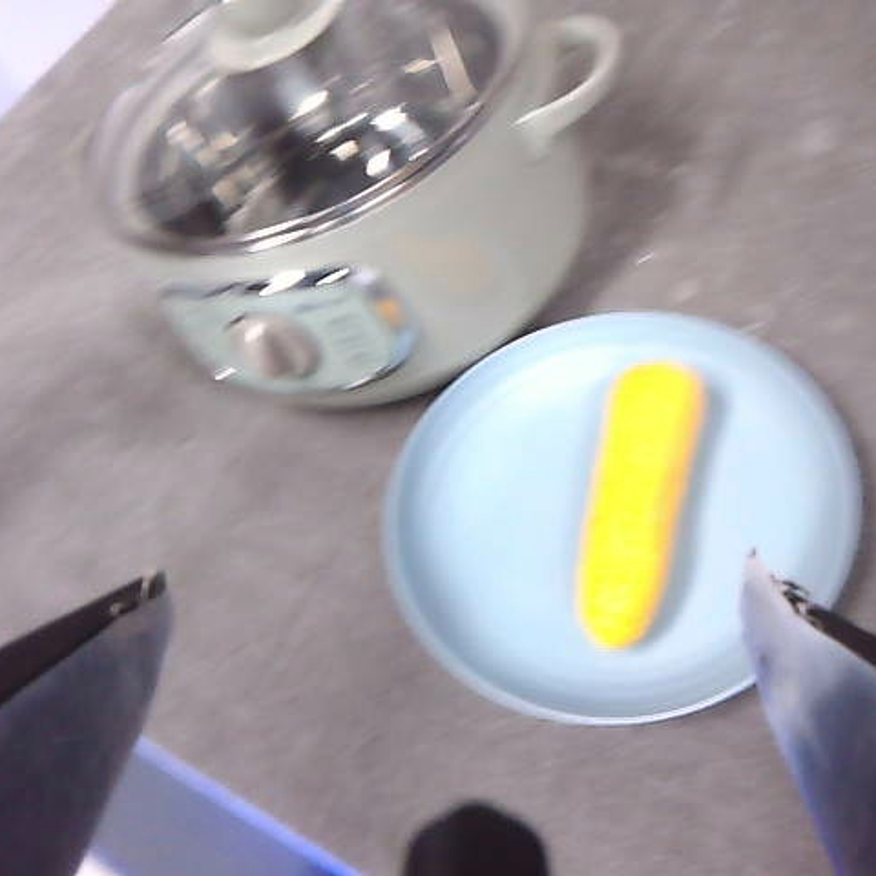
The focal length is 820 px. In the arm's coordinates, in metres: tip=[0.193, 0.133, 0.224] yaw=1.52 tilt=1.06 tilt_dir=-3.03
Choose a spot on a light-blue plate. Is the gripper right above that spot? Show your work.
Light-blue plate: pixel (488, 493)
Spot straight below the gripper: (625, 866)
Gap right in the image ≈ -0.046 m
Gap up in the image ≈ 0.163 m
Image right, in the arm's axes = (cos(yaw), sin(yaw)) = (cos(1.52), sin(1.52)) = (0.051, 0.999)
Image up, in the arm's axes = (-sin(yaw), cos(yaw)) = (-0.999, 0.051)
Move = gap right × image right + gap up × image up = -0.046 × (0.051, 0.999) + 0.163 × (-0.999, 0.051) = (-0.165, -0.038) m
Goal = tip + move = (0.193, 0.133) + (-0.165, -0.038) = (0.028, 0.095) m
Length of the move = √((-0.165)² + (-0.038)²) = 0.169 m
Lined up (within 0.02 m)? 0.169 ≥ 0.02, so no
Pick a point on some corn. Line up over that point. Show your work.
Corn: pixel (654, 418)
Spot straight below the gripper: (625, 866)
Gap right in the image ≈ 0.037 m
Gap up in the image ≈ 0.161 m
Image right, in the arm's axes = (cos(yaw), sin(yaw)) = (cos(1.52), sin(1.52)) = (0.051, 0.999)
Image up, in the arm's axes = (-sin(yaw), cos(yaw)) = (-0.999, 0.051)
Move = gap right × image right + gap up × image up = 0.037 × (0.051, 0.999) + 0.161 × (-0.999, 0.051) = (-0.159, 0.045) m
Goal = tip + move = (0.193, 0.133) + (-0.159, 0.045) = (0.034, 0.178) m
Length of the move = √((-0.159)² + 0.045²) = 0.165 m
Lined up before the move (within 0.02 m)? 0.165 ≥ 0.02, so no
